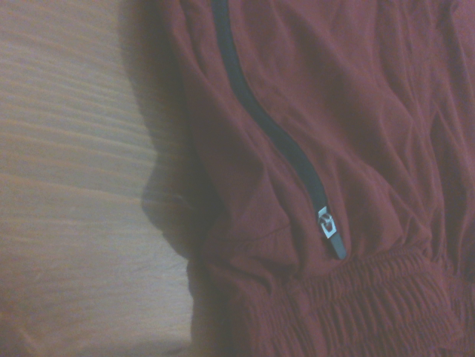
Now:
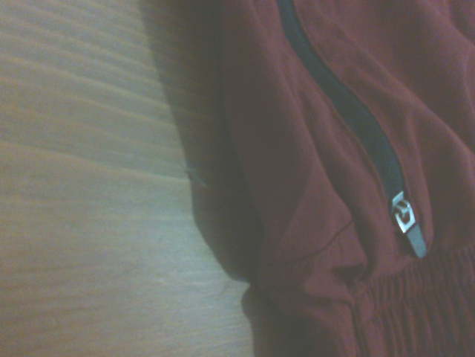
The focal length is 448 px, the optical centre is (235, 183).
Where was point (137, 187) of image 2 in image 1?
[144, 210]
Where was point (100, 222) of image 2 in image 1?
[120, 235]
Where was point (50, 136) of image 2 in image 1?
[87, 179]
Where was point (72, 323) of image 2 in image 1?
[104, 304]
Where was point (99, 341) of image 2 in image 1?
[122, 316]
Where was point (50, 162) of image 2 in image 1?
[88, 196]
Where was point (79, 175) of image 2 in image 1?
[106, 203]
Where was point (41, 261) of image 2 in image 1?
[83, 261]
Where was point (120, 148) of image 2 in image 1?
[132, 184]
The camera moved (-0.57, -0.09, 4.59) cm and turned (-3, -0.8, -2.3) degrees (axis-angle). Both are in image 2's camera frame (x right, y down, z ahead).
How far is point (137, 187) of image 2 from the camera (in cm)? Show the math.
Same point in image 1: (144, 210)
Lens distortion: small
Corrected for the turn = (144, 210) rotated by (3, 0.8, 2.3) degrees = (150, 183)
Shift in x = 150 - 137 = 13 px
Pixels from centre = 150 - 235 = -85 px
Depth = (focal length · move right - pixels from centre · move ahead) / shift = (448 · (-0.57) - (-85) · 4.59) / 13 = (-255.36 - (-390.15)) / 13 = 134.79 / 13 = 10.4 cm
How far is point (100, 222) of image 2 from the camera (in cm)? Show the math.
Same point in image 1: (120, 235)
Lens distortion: small
Corrected for the turn = (120, 235) rotated by (3, 0.8, 2.3) degrees = (126, 207)
Shift in x = 126 - 100 = 26 px
Pixels from centre = 126 - 235 = -109 px
Depth = (focal length · move right - pixels from centre · move ahead) / shift = (448 · (-0.57) - (-109) · 4.59) / 26 = (-255.36 - (-500.31)) / 26 = 244.95 / 26 = 9.4 cm
